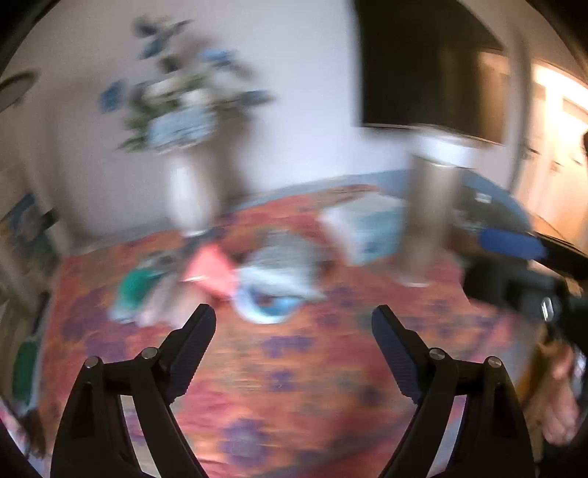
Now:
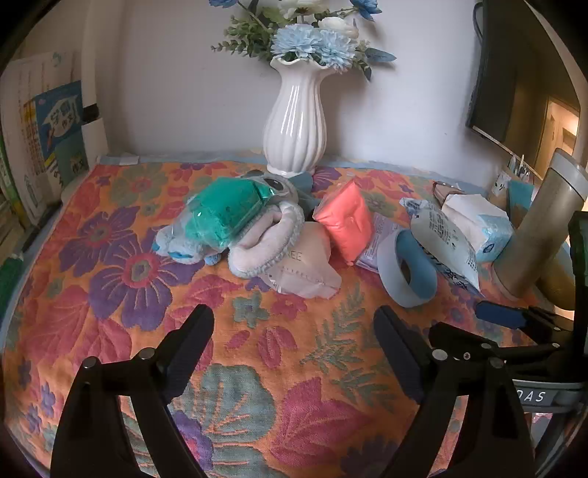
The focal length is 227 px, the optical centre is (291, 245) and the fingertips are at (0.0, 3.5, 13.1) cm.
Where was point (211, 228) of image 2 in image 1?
[129, 302]
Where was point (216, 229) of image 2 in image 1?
[131, 302]
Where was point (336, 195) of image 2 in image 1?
[195, 261]
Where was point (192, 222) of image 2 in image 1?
[121, 300]
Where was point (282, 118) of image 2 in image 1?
[177, 190]
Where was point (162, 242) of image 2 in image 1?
[114, 312]
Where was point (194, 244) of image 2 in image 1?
[127, 311]
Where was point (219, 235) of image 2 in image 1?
[133, 305]
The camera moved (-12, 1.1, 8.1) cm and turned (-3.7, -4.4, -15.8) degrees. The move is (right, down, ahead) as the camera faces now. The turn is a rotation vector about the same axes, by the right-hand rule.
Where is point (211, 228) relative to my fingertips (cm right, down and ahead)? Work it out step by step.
In image 1: (129, 302)
Lens distortion: too large to triangulate
Estimated depth ≈ 12.2 cm
Right of the camera ≈ -4.5 cm
Down from the camera ≈ -1.0 cm
From the fingertips = (right, down, depth) - fingertips = (-4.5, -1.0, 12.2) - (0.0, 3.5, 13.1) = (-4.5, -4.5, -0.9) cm
Would closing now pinch that exact spot? no
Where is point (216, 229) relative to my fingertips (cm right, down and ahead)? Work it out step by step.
In image 1: (131, 302)
Lens distortion: too large to triangulate
Estimated depth ≈ 12.1 cm
Right of the camera ≈ -4.2 cm
Down from the camera ≈ -0.9 cm
From the fingertips = (right, down, depth) - fingertips = (-4.2, -0.9, 12.1) - (0.0, 3.5, 13.1) = (-4.2, -4.4, -1.0) cm
Would closing now pinch that exact spot? no
